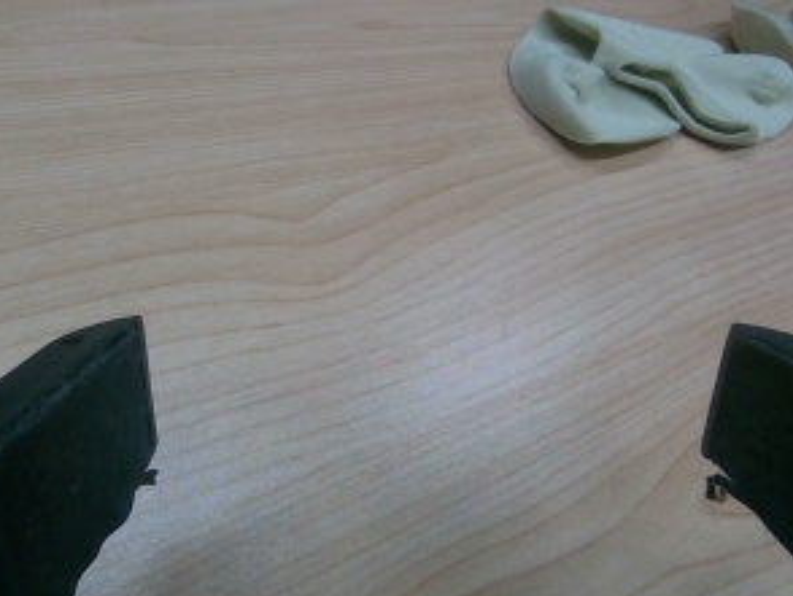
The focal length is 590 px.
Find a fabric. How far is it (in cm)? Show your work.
Pixel: (616, 79)
Opposite edges: (510, 60), (786, 124)
Span in the image = sqrt((786 - 510)^2 + (124 - 60)^2) = 283 px
Real span ≈ 12.4 cm
Depth = focal length * real span / span in the image = 590 * 12.4 / 283 = 25.9 cm
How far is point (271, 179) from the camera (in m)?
0.183
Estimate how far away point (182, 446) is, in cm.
12.4
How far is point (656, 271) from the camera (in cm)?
18.3
